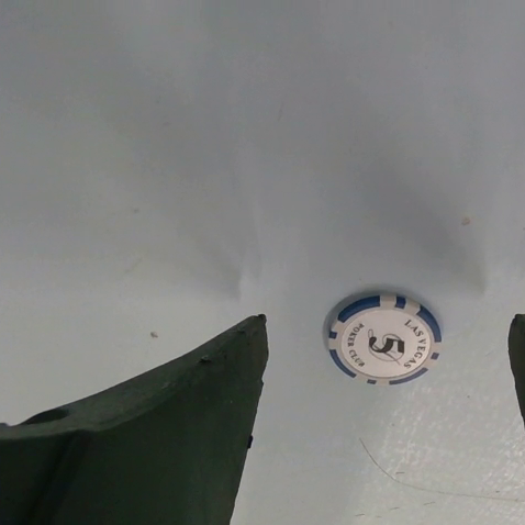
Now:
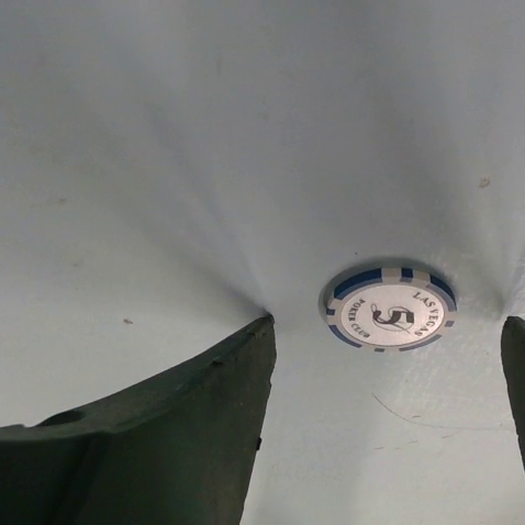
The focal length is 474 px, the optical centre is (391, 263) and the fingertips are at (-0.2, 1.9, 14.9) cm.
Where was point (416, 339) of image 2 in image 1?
[405, 372]
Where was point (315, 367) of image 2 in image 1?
[311, 399]
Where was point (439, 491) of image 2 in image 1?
out of view
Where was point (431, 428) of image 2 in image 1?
[413, 491]
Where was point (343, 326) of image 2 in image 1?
[341, 352]
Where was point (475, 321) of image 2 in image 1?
[457, 358]
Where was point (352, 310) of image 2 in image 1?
[351, 334]
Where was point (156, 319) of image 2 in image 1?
[179, 334]
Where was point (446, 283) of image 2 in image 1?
[434, 316]
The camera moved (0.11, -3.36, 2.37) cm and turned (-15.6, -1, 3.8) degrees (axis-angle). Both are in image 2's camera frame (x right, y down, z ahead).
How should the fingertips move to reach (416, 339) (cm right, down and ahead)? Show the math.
Match in image 1: (405, 372)
Lens distortion: small
With the camera's turn undone = (405, 372) rotated by (15.6, 1, -3.8) degrees = (416, 240)
Parallax in y = 240 - 339 = -99 px
Pixels from centre = 240 - 263 = -23 px
Depth = (focal length * move down - pixels from centre * move ahead) / parallax = (474 * (-3.36) - (-23) * 2.37) / (-99) = (-1592.64 - (-54.51)) / (-99) = -1538.13 / (-99) = 15.5 cm
Right of the camera = (x - centre x) * depth / focal length = (416 - 391) * 15.5 / 474 = 0.8 cm
Down from the camera = (y - centre y) * depth / focal length = (339 - 263) * 15.5 / 474 = 2.5 cm
Offset = (right, down, depth) - fingertips = (0.8, 2.5, 15.5) - (-0.2, 1.9, 14.9) = (1.0, 0.6, 0.6) cm
If I closed now, would that point be between the fingertips? yes
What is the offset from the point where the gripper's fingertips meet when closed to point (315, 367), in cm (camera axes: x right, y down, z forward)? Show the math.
Match in image 1: (311, 399)
Lens distortion: small
With the camera's turn undone = (311, 399) rotated by (15.6, 1, -3.8) degrees = (327, 271)
Parallax in y = 271 - 367 = -96 px
Pixels from centre = 271 - 263 = 8 px
Depth = (focal length * move down - pixels from centre * move ahead) / parallax = (474 * (-3.36) - 8 * 2.37) / (-96) = (-1592.64 - 18.96) / (-96) = -1611.6 / (-96) = 16.8 cm
Right of the camera = (x - centre x) * depth / focal length = (315 - 391) * 16.8 / 474 = -2.7 cm
Down from the camera = (y - centre y) * depth / focal length = (367 - 263) * 16.8 / 474 = 3.7 cm
Offset = (right, down, depth) - fingertips = (-2.7, 3.7, 16.8) - (-0.2, 1.9, 14.9) = (-2.5, 1.8, 1.9) cm
If I closed now, would that point be between the fingertips? no
